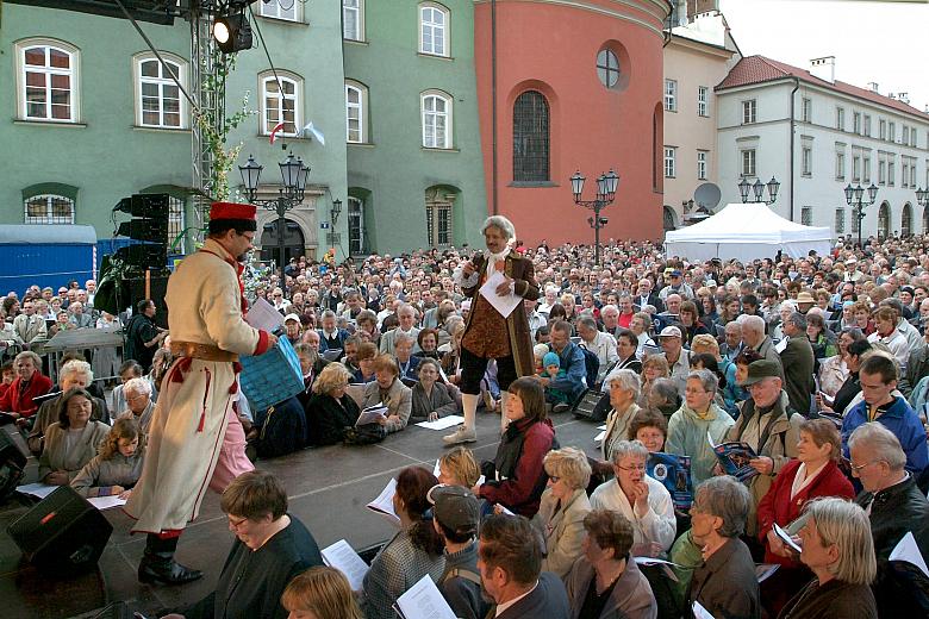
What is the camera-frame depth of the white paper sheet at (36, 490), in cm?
519.3
